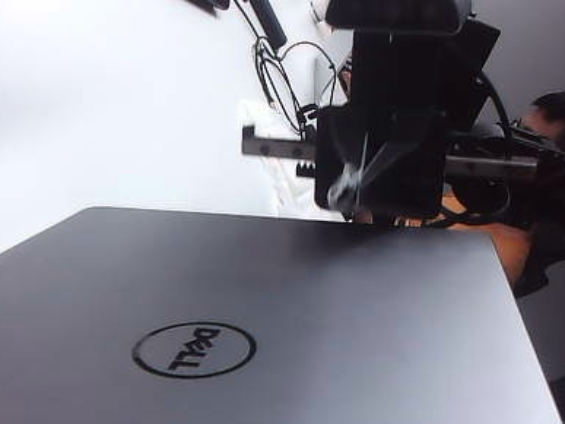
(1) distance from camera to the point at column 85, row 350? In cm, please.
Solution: Roughly 20.2 cm from the viewpoint.
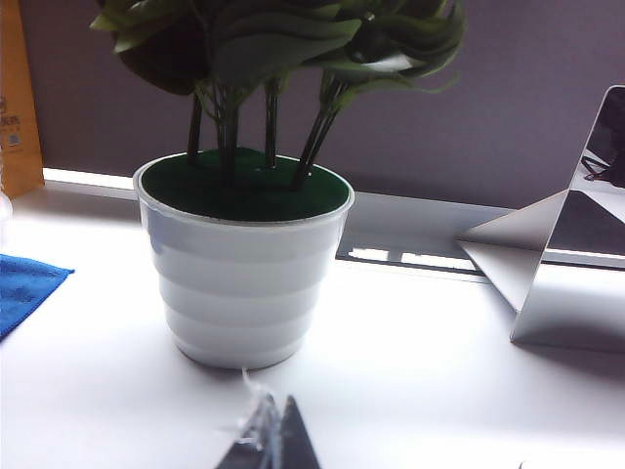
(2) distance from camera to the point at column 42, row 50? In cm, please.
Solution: Roughly 54.4 cm from the viewpoint.
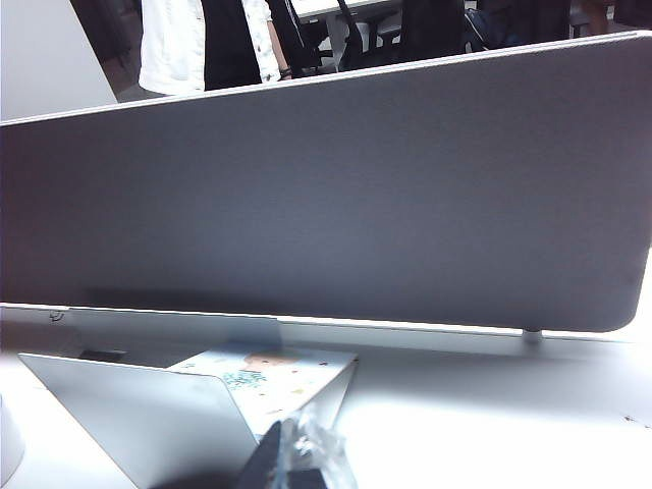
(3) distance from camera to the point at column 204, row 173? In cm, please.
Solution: Roughly 55.5 cm from the viewpoint.
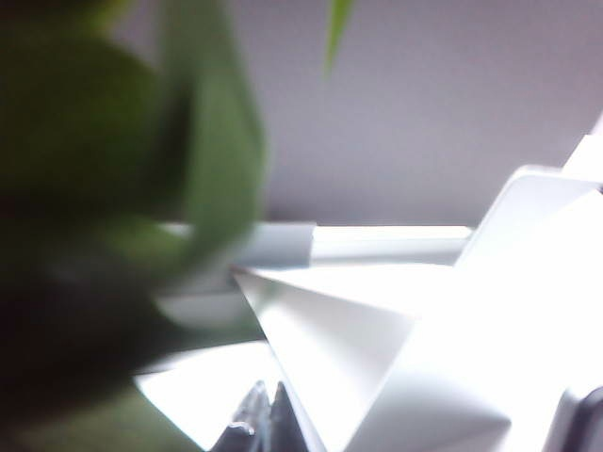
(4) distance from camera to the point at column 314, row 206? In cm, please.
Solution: Roughly 46.1 cm from the viewpoint.
